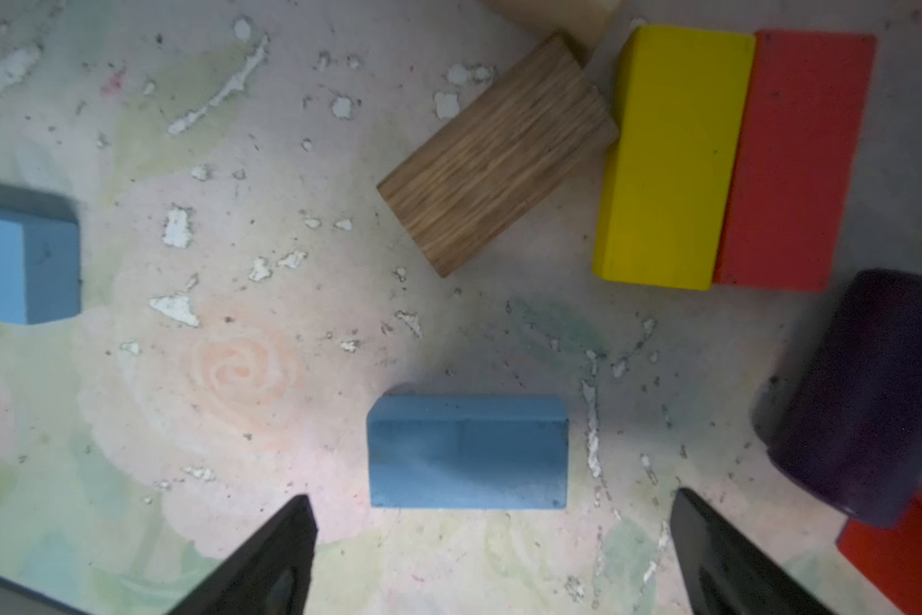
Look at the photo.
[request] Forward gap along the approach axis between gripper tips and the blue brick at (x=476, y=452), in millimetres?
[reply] 18 mm
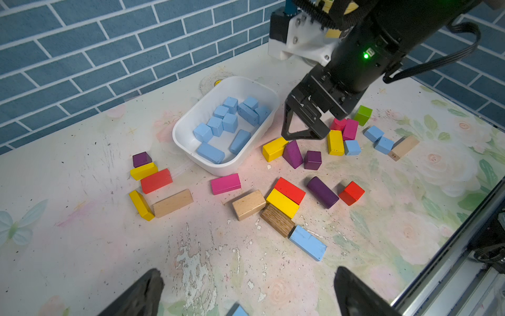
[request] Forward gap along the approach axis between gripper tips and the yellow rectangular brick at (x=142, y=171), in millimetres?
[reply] 275 mm
